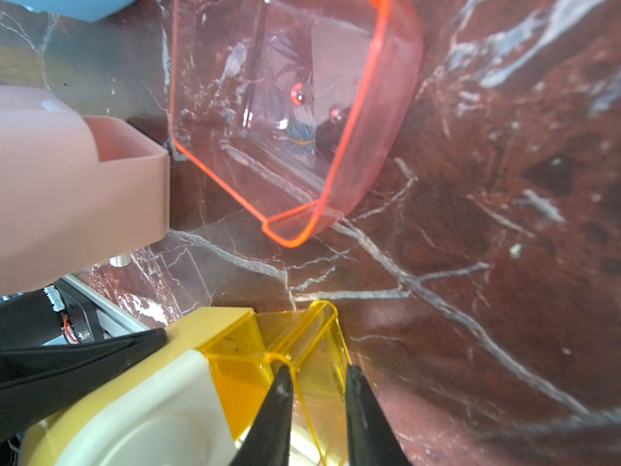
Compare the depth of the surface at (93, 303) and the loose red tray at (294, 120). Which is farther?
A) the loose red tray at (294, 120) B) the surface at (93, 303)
B

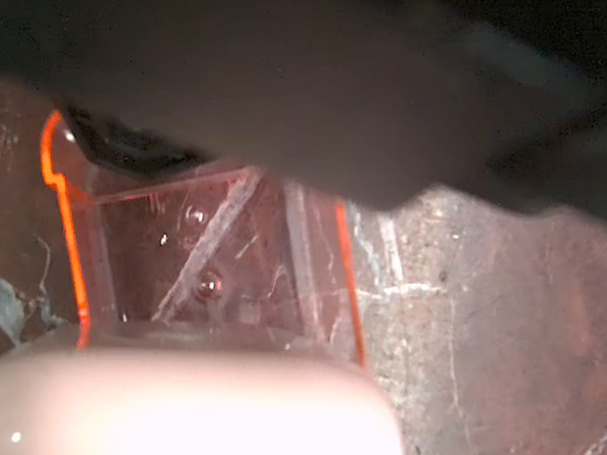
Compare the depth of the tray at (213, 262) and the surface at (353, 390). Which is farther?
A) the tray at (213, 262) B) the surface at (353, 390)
A

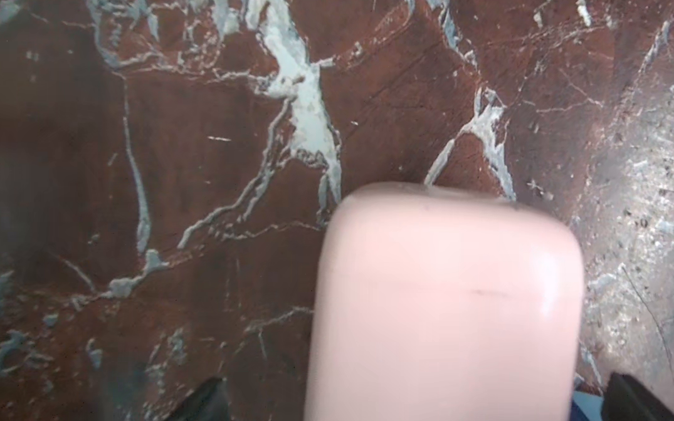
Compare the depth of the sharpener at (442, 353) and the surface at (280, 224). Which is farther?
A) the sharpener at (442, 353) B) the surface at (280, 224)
B

